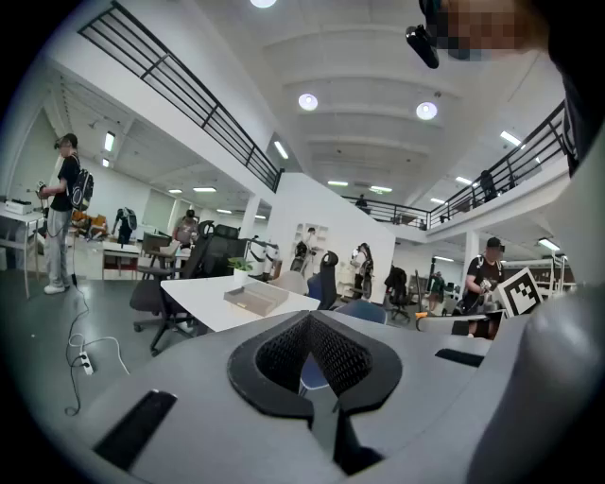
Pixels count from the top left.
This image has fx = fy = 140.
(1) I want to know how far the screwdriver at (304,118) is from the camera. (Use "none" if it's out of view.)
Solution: none
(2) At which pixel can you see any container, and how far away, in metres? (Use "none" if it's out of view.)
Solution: (257,297), 0.77 m
